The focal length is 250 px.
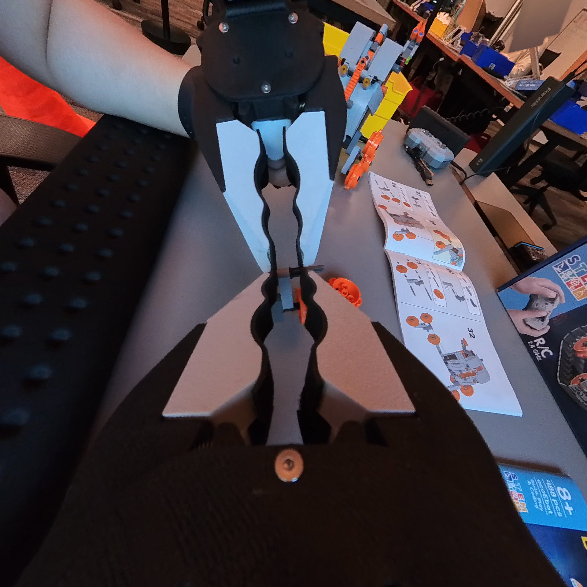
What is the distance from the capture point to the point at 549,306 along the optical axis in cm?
28.4

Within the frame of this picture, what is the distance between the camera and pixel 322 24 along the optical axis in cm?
14.3

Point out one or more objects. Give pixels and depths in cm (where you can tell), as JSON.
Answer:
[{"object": "open instruction booklet", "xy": [438, 301], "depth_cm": 29.1}, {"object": "loose orange wheel", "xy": [344, 290]}, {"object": "grey-orange brick model", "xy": [365, 79], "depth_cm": 29.2}]

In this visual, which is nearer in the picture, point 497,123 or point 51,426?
point 51,426

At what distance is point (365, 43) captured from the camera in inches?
11.52

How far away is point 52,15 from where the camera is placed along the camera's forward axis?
0.754 feet

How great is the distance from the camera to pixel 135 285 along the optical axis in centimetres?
18.2

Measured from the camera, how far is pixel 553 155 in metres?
2.181

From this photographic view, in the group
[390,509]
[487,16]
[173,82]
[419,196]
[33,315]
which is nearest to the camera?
[390,509]

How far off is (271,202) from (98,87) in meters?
0.205

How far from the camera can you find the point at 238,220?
0.505ft

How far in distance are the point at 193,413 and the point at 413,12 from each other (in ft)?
15.467

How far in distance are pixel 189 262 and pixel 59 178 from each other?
122 millimetres

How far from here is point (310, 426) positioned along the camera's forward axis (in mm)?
179

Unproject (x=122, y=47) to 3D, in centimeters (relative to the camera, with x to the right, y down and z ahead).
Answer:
(-16.6, -23.8, 23.8)

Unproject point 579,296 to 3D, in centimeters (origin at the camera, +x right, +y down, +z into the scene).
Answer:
(30.4, 0.3, 26.2)

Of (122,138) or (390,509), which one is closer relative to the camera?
(390,509)

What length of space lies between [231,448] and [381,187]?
1.439ft
